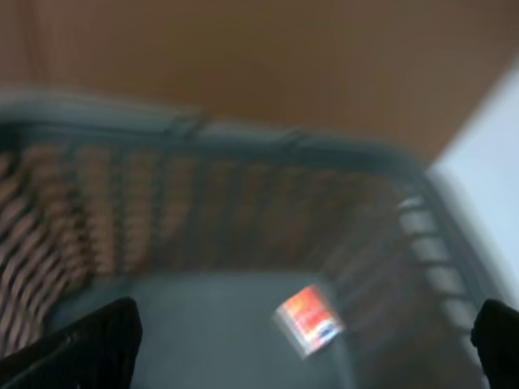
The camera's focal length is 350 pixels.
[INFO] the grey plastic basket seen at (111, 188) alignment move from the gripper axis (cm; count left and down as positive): (18, 6)
